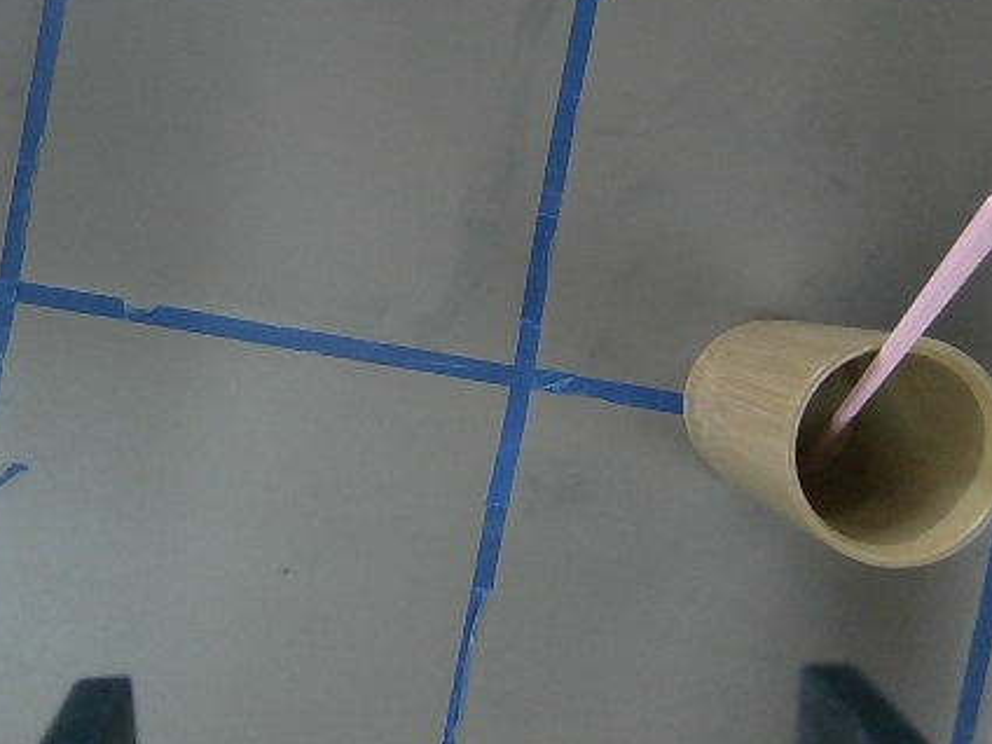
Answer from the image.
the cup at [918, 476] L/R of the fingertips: Right.
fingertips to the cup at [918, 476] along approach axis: 10.4 inches.
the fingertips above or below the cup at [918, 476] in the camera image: Below.
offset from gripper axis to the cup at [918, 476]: Right 7.7 inches and down 1.4 inches.
